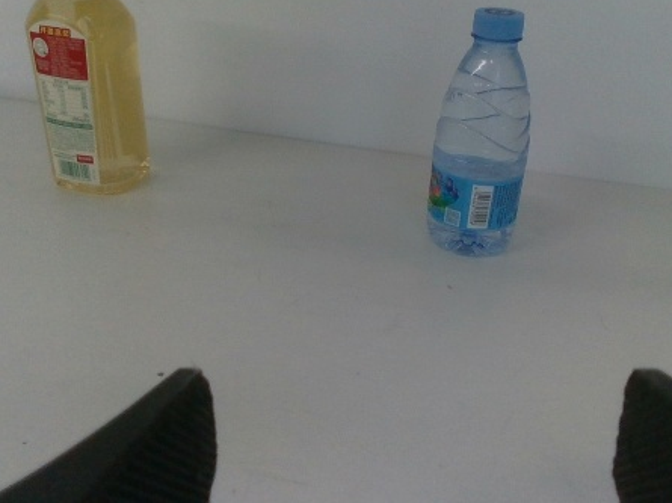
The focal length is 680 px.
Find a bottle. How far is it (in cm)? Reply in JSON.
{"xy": [480, 148], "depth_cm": 45.4}
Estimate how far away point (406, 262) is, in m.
0.485
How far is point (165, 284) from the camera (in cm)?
43.5
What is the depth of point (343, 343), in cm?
39.8
